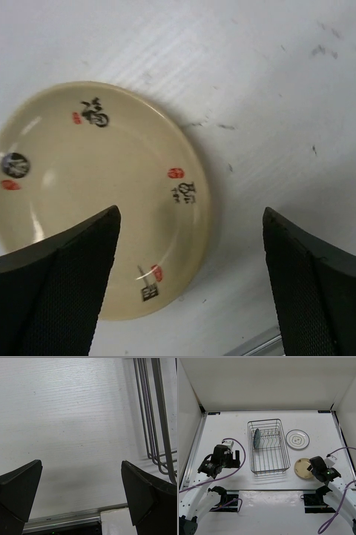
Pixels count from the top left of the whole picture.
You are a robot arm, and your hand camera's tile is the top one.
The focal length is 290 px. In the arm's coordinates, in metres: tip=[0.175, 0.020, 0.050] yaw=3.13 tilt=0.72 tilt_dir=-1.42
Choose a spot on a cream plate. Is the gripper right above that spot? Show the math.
Cream plate: pixel (91, 193)
Going straight down, the gripper lands at: (199, 201)
Offset right in the image: about -0.073 m
Offset up in the image: about 0.002 m
Image right, in the arm's axes = (cos(yaw), sin(yaw)) = (cos(3.13), sin(3.13)) = (-1.000, 0.012)
Image up, in the arm's axes = (-sin(yaw), cos(yaw)) = (-0.012, -1.000)
Move = offset right * image right + offset up * image up = -0.073 * (-1.000, 0.012) + 0.002 * (-0.012, -1.000) = (0.073, -0.003) m
Target = tip + move = (0.175, 0.020) + (0.073, -0.003) = (0.248, 0.017) m
Distance to move = sqrt(0.073^2 + (-0.003)^2) = 0.073 m
Lined up (within 0.02 m)? 0.073 >= 0.02, so no
